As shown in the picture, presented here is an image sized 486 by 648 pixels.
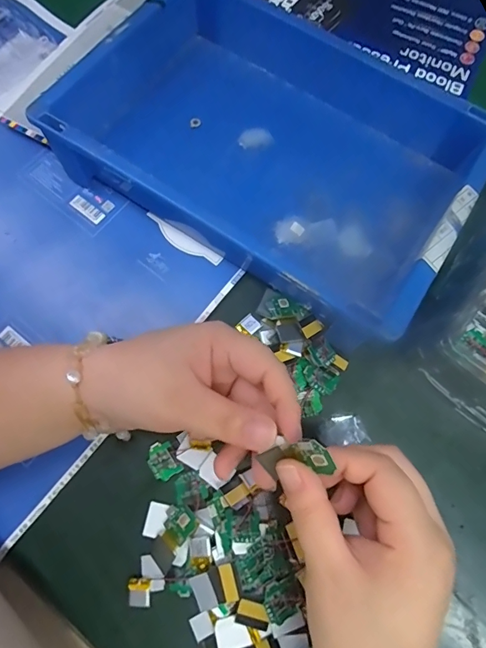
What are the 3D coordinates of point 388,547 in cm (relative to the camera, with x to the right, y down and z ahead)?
(6.6, 10.1, 19.5)

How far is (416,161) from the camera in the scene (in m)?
0.368

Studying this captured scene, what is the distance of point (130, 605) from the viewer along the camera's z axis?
282 mm

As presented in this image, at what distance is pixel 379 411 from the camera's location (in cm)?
31.3

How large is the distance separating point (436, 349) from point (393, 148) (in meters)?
0.201

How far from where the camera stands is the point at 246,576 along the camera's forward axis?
0.905ft

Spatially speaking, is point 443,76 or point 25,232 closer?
point 25,232

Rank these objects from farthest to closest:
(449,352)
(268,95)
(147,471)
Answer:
(268,95), (147,471), (449,352)

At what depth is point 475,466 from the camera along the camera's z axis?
0.308 m

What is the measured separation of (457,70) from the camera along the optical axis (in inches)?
16.41

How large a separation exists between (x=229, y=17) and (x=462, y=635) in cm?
50.8

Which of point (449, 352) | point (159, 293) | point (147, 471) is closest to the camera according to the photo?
point (449, 352)

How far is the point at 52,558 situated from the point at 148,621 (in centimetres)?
7.6

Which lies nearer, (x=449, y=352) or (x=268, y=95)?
(x=449, y=352)

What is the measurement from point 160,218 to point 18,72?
204mm

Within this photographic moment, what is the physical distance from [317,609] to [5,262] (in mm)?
327

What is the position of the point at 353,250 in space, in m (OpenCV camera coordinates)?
(0.087, -0.058, 0.327)

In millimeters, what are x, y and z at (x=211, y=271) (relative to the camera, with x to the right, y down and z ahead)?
(-25, -43, 335)

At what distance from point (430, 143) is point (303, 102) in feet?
0.396

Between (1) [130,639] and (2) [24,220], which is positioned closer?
(1) [130,639]

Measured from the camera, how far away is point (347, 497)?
238 mm

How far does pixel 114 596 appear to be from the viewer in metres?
0.285

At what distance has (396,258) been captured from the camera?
0.331 meters
